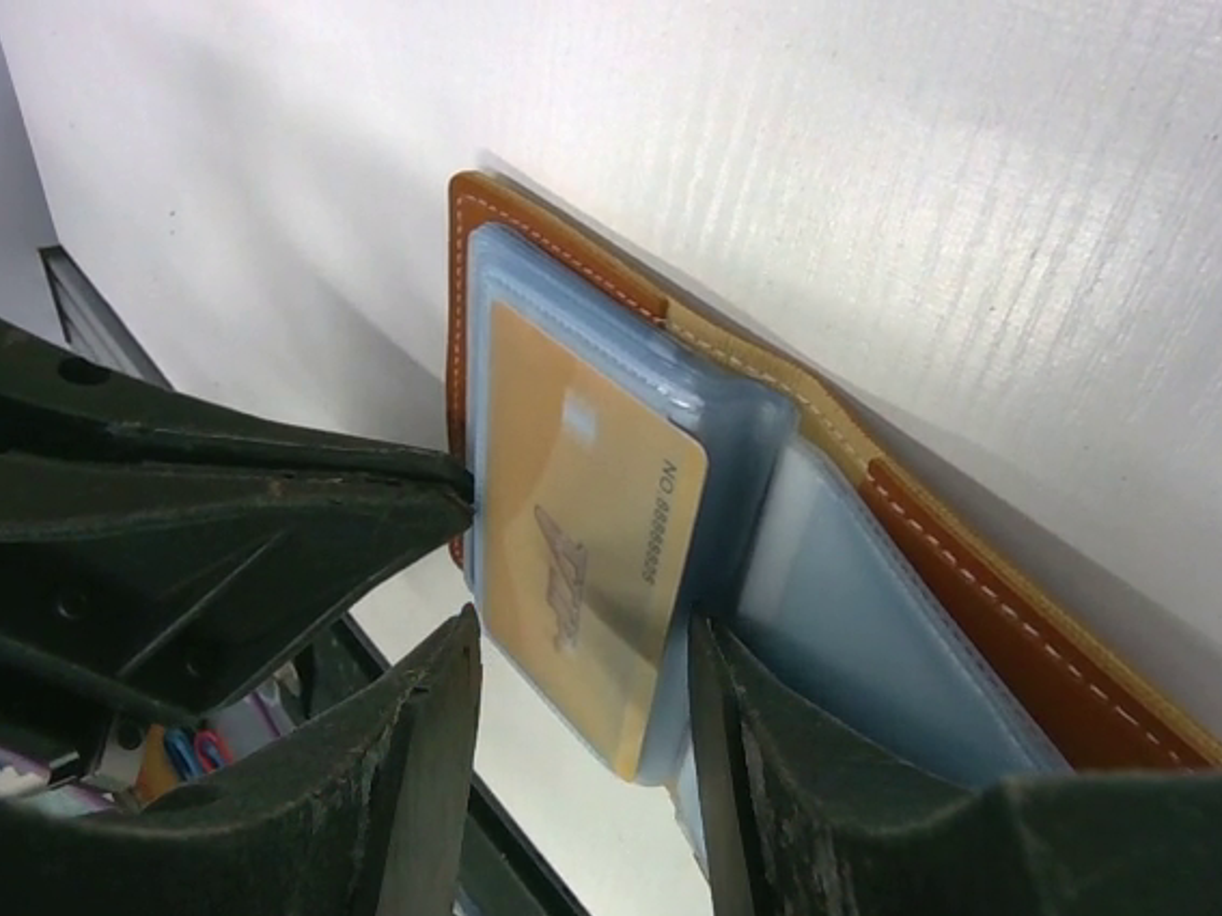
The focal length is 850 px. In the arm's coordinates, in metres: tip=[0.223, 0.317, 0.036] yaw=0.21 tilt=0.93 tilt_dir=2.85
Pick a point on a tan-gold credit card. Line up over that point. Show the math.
Tan-gold credit card: at (595, 483)
Spot straight below the gripper: (612, 619)
Offset right in the picture ≈ -0.002 m
Offset up in the picture ≈ 0.026 m
Picture right, in the arm's axes = (cos(yaw), sin(yaw)) = (cos(0.21), sin(0.21)) = (0.978, 0.208)
Picture up, in the arm's axes = (-sin(yaw), cos(yaw)) = (-0.208, 0.978)
Move = offset right × picture right + offset up × picture up = -0.002 × (0.978, 0.208) + 0.026 × (-0.208, 0.978) = (-0.007, 0.025) m
New position = tip + move = (0.223, 0.317) + (-0.007, 0.025) = (0.216, 0.342) m
Distance to move = √((-0.007)² + 0.025²) = 0.026 m
Lined up already (within 0.02 m)? 0.026 ≥ 0.02, so no
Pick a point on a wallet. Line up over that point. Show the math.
Wallet: at (1078, 710)
Spot straight below the gripper: (612, 619)
Offset right in the picture ≈ 0.075 m
Offset up in the picture ≈ 0.021 m, after correcting for the viewing angle (in raw pixels, the point is below the landing spot)
Picture right, in the arm's axes = (cos(yaw), sin(yaw)) = (cos(0.21), sin(0.21)) = (0.978, 0.208)
Picture up, in the arm's axes = (-sin(yaw), cos(yaw)) = (-0.208, 0.978)
Move = offset right × picture right + offset up × picture up = 0.075 × (0.978, 0.208) + 0.021 × (-0.208, 0.978) = (0.069, 0.036) m
New position = tip + move = (0.223, 0.317) + (0.069, 0.036) = (0.292, 0.353) m
Distance to move = √(0.069² + 0.036²) = 0.078 m
Lined up already (within 0.02 m)? 0.078 ≥ 0.02, so no
